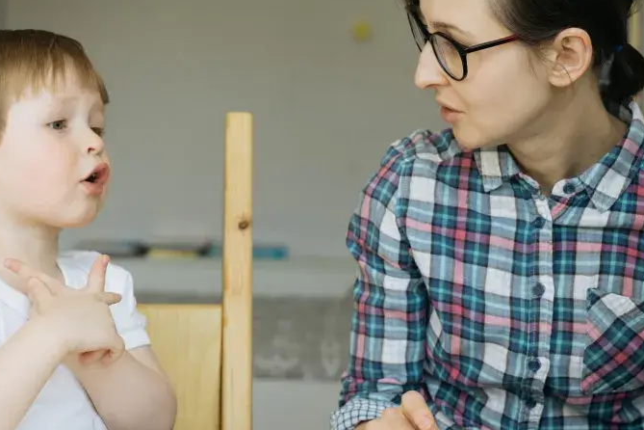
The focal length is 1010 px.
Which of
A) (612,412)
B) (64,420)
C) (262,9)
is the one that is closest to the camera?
(64,420)

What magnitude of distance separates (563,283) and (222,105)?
10.5 ft

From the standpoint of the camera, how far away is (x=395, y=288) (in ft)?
3.60

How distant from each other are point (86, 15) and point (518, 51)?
11.2 ft

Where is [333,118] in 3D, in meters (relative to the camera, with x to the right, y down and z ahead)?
(0.05, -0.40, 4.14)

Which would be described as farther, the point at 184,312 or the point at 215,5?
the point at 215,5

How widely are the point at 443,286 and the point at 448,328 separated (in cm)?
4

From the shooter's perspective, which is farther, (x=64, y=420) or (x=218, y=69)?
(x=218, y=69)

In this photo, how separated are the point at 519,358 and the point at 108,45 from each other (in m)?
3.38

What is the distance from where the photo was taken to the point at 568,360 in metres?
1.04

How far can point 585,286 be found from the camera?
3.42 feet

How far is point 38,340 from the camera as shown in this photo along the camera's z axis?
2.47ft

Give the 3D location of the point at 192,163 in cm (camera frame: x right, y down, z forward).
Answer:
(-54, -21, 417)

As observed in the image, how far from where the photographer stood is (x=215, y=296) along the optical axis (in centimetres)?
366

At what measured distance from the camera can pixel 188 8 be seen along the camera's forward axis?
413cm

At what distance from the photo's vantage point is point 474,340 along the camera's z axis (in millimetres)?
1069

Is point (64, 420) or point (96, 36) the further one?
point (96, 36)

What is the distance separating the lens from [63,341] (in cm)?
76

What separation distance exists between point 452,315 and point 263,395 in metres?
2.22

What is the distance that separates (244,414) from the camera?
0.94 m

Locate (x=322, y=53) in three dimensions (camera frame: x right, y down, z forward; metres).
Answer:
(0.00, -0.66, 4.14)

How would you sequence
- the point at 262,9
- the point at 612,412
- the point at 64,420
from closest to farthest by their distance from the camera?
1. the point at 64,420
2. the point at 612,412
3. the point at 262,9

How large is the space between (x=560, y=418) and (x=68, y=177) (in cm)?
56
